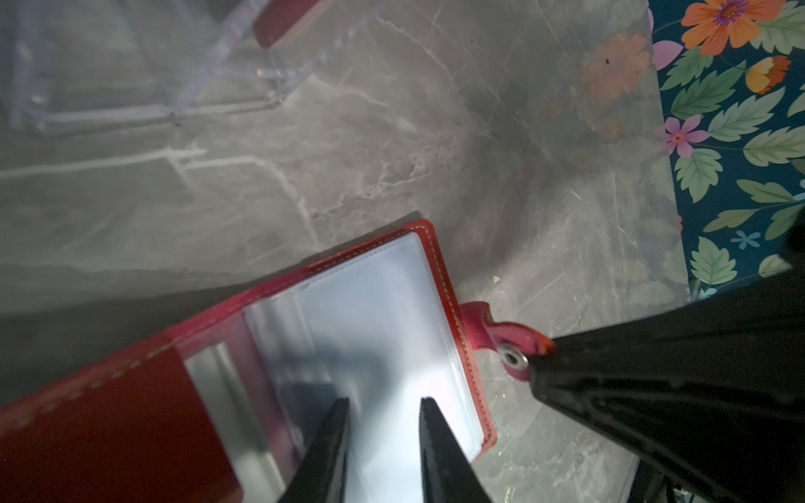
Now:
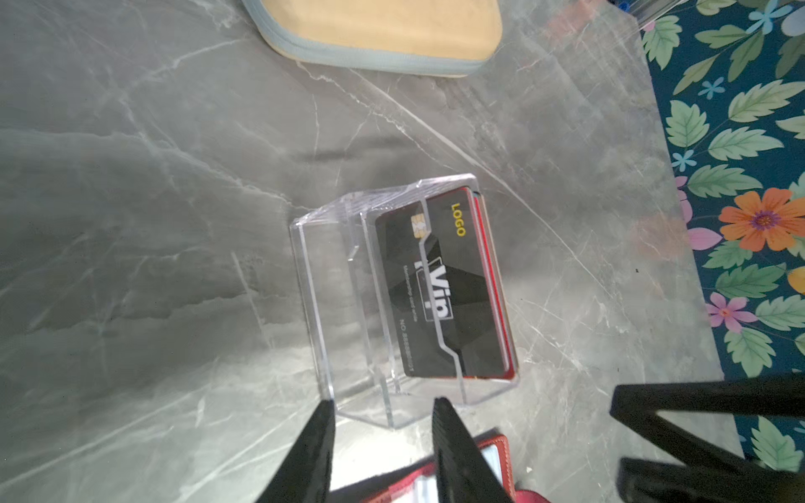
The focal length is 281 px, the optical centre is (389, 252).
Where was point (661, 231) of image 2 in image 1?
[629, 29]
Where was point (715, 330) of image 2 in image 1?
[668, 155]
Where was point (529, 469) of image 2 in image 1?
[497, 279]
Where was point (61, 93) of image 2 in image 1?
out of view
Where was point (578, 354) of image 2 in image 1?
[548, 143]
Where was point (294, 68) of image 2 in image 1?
out of view
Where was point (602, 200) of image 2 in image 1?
out of view
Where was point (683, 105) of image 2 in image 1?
out of view
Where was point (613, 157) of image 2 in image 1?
out of view
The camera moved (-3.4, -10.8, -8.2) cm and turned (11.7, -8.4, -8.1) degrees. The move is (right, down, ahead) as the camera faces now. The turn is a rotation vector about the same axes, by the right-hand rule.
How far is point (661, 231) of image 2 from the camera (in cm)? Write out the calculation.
Match in image 1: (629, 29)
Lens distortion: small, but non-square pixels can throw off triangulation
Depth by eye ≈ 41.3 cm
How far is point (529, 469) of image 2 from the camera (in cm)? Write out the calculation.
Match in image 1: (497, 279)
Lens distortion: small, but non-square pixels can throw off triangulation
Depth by eye ≈ 22.3 cm
